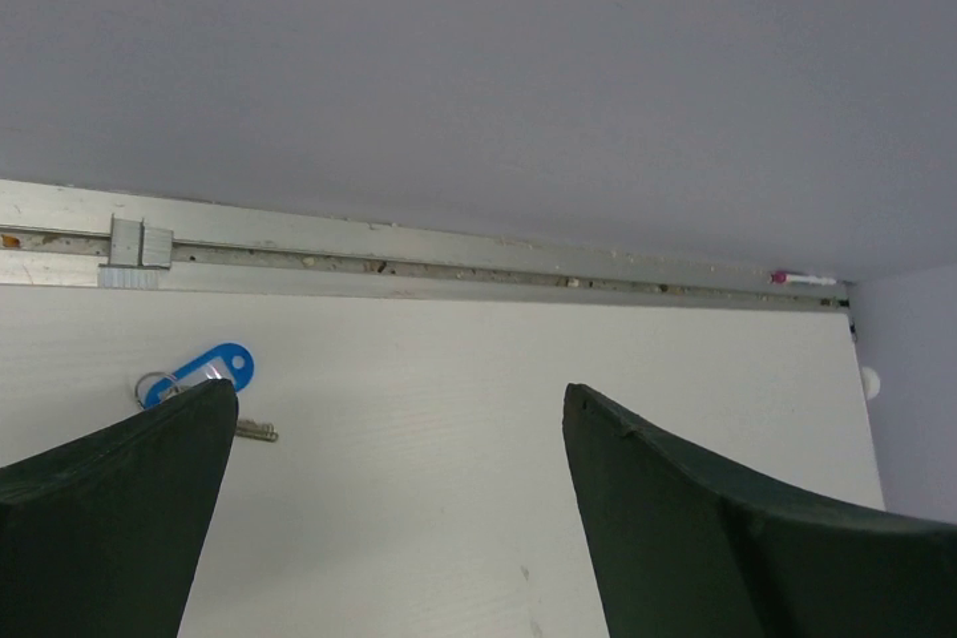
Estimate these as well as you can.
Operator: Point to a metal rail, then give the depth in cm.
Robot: (388, 253), 31.1 centimeters
